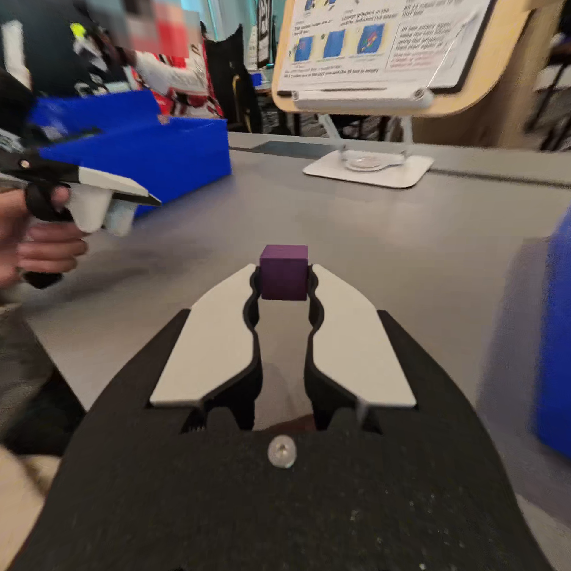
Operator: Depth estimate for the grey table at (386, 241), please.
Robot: Approximately 306 mm.
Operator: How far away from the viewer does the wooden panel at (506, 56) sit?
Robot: Approximately 270 mm.
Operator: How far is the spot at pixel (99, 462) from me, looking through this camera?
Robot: Approximately 51 mm.
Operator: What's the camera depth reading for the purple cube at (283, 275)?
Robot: Approximately 127 mm.
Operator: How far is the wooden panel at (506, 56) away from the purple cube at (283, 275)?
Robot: Approximately 382 mm.
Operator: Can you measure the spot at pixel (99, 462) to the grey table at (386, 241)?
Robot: Approximately 320 mm.
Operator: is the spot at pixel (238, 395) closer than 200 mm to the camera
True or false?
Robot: True.
